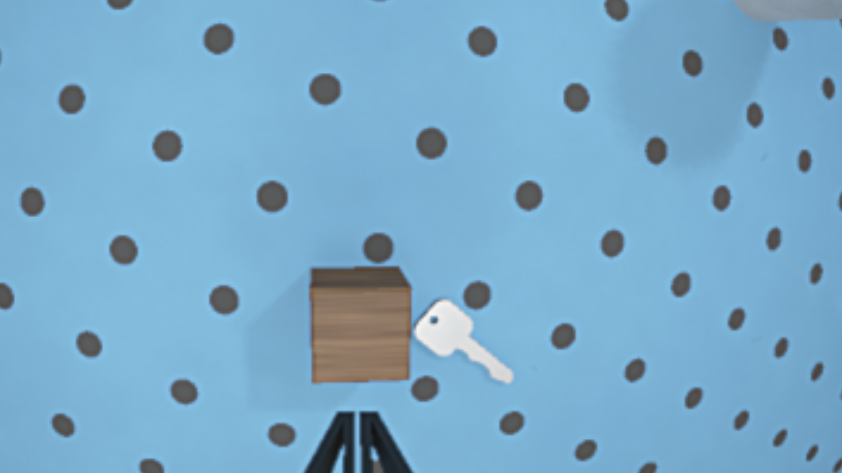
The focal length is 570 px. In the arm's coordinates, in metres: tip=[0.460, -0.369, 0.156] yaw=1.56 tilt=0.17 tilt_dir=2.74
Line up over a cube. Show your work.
Cube: at (360, 324)
Going straight down, the gripper lands at: (340, 304)
Offset right in the picture ≈ 0.007 m
Offset up in the picture ≈ -0.008 m
Picture right, in the arm's axes = (cos(yaw), sin(yaw)) = (cos(1.56), sin(1.56)) = (0.011, 1.000)
Picture up, in the arm's axes = (-sin(yaw), cos(yaw)) = (-1.000, 0.011)
Move = offset right · picture right + offset up · picture up = 0.007 · (0.011, 1.000) + (-0.008) · (-1.000, 0.011) = (0.008, 0.007) m
Goal = tip + move = (0.460, -0.369) + (0.008, 0.007) = (0.468, -0.362) m
Distance to move = √(0.008² + 0.007²) = 0.011 m
Lined up already (within 0.02 m)? 0.011 < 0.02, so yes
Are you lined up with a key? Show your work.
Key: at (455, 336)
Going straight down, the gripper lands at: (340, 304)
Offset right in the picture ≈ 0.050 m
Offset up in the picture ≈ -0.026 m
Picture right, in the arm's axes = (cos(yaw), sin(yaw)) = (cos(1.56), sin(1.56)) = (0.011, 1.000)
Picture up, in the arm's axes = (-sin(yaw), cos(yaw)) = (-1.000, 0.011)
Move = offset right · picture right + offset up · picture up = 0.050 · (0.011, 1.000) + (-0.026) · (-1.000, 0.011) = (0.027, 0.050) m
Goal = tip + move = (0.460, -0.369) + (0.027, 0.050) = (0.487, -0.319) m
Distance to move = √(0.027² + 0.050²) = 0.057 m
Lined up (within 0.02 m)? 0.057 ≥ 0.02, so no
